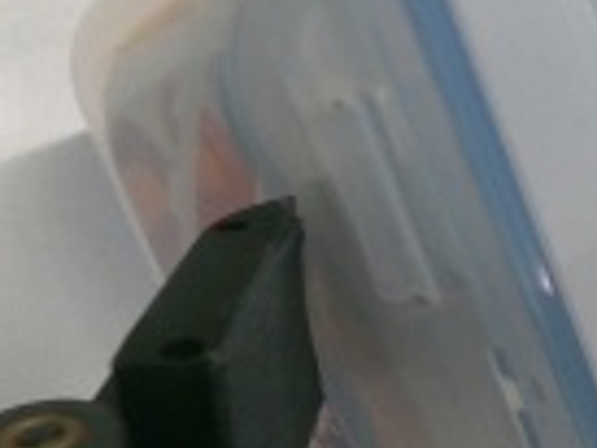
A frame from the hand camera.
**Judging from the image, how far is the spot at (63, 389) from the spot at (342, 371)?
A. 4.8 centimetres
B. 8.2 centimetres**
A

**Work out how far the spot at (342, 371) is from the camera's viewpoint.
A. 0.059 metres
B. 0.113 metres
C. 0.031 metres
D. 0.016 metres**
B

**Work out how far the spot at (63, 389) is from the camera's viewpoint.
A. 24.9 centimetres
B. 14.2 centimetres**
B

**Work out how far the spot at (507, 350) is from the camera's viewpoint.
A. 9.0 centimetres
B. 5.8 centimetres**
A

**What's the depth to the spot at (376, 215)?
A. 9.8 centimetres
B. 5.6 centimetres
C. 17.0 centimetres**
A

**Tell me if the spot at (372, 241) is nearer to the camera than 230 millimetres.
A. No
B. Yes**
B

